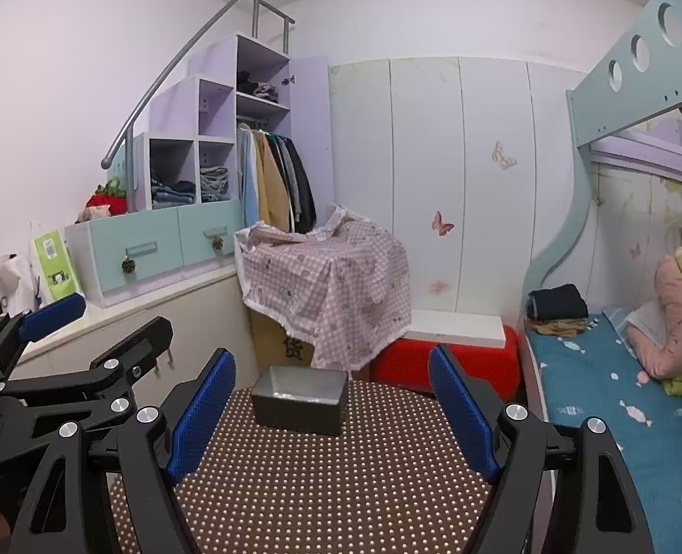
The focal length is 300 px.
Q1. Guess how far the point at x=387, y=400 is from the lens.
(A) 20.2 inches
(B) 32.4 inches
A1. (A)

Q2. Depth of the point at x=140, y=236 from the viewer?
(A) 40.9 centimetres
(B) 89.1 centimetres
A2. (B)

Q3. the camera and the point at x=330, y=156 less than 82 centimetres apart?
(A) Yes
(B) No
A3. (B)

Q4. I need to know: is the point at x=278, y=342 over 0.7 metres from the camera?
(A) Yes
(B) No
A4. (A)

